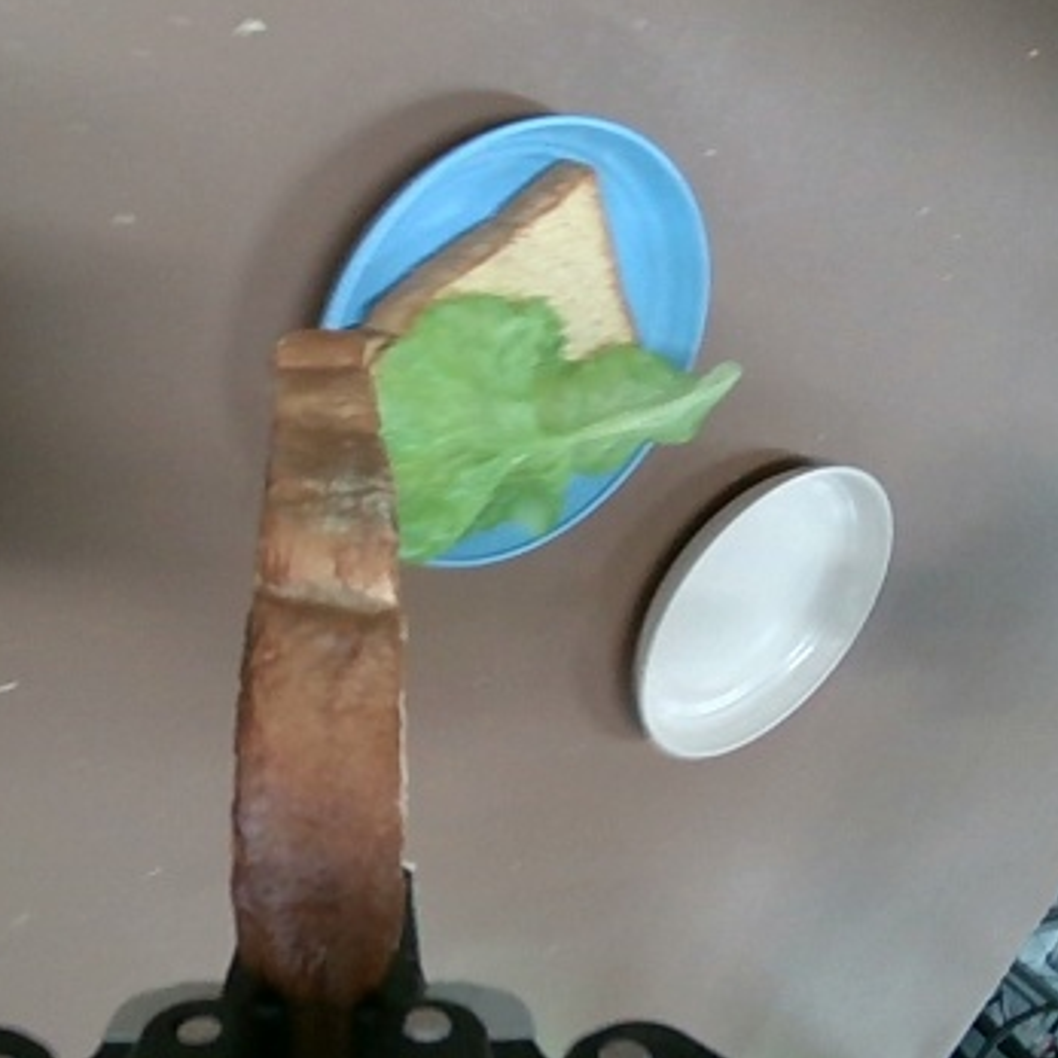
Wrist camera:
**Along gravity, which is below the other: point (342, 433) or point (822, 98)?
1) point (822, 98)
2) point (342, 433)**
1

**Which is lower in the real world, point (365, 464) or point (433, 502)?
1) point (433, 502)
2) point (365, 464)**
1

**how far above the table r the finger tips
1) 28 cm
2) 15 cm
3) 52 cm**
1

